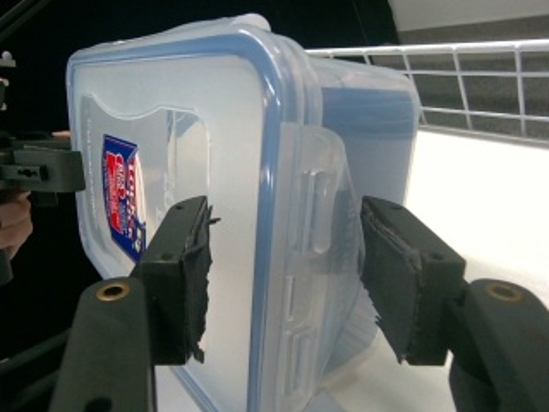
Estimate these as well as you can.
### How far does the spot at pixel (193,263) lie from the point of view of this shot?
74 mm.

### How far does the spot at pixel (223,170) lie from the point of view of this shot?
101 mm.

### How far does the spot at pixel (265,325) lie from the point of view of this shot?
92 mm.

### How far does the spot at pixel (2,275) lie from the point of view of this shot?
277 mm.

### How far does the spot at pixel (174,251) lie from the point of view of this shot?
71 mm.

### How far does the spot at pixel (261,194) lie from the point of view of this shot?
86 mm.

